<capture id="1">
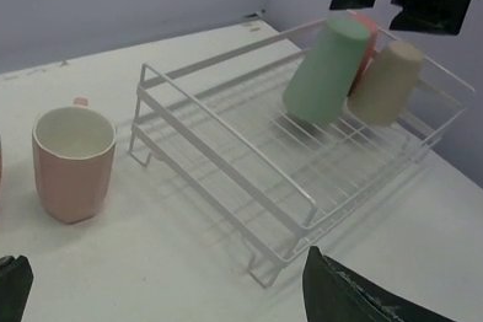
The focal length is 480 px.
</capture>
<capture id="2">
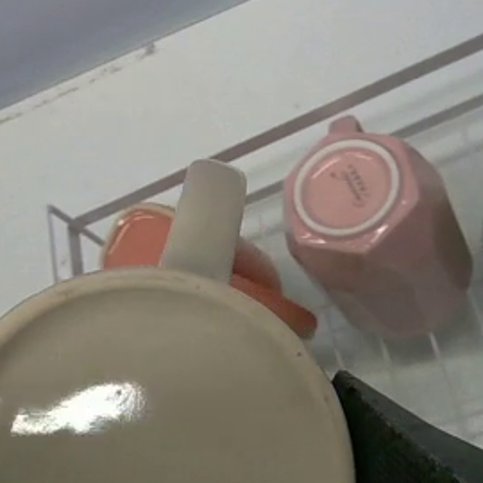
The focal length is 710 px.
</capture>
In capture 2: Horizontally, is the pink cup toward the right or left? right
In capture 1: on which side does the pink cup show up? left
